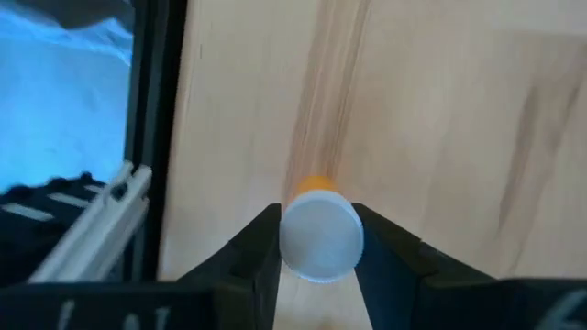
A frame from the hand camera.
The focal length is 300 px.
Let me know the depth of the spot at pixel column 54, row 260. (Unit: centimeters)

13.8 cm

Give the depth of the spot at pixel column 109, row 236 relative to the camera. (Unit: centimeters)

15.3 cm

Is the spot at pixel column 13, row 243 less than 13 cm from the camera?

no

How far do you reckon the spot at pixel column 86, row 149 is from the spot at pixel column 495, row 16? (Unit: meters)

1.286 m

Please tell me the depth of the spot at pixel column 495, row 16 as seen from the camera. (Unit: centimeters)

13.0 cm

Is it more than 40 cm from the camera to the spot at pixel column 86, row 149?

yes

